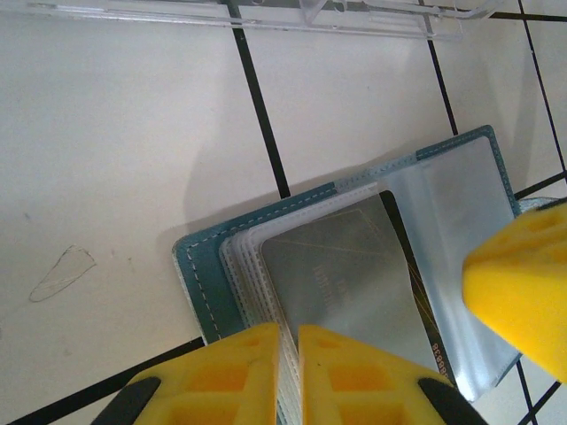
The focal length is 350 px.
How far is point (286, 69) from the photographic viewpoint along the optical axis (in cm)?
12.1

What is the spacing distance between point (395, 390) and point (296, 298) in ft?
0.140

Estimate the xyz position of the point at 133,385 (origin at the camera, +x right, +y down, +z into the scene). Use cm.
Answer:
(-2.6, 3.1, 6.2)

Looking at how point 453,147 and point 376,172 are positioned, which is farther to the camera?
point 453,147

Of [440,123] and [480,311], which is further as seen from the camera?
[440,123]

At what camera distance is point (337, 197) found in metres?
0.111

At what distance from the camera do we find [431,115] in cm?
15.6

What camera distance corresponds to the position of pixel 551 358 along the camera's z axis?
0.090 metres

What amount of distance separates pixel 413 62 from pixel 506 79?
77mm

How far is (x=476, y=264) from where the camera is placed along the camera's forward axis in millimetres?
108

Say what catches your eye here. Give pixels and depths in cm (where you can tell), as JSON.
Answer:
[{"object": "dark credit card", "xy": [350, 275], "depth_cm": 11.0}, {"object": "clear plastic tray", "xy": [354, 13]}]

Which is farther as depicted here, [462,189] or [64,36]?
[462,189]

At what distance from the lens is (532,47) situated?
0.214m

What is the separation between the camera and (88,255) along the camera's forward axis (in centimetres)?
8.5

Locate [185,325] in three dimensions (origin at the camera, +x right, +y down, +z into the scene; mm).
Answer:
(-26, 30, 94)

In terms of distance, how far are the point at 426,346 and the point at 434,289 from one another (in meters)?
0.021

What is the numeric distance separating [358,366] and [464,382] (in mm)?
89

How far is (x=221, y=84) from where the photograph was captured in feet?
0.354
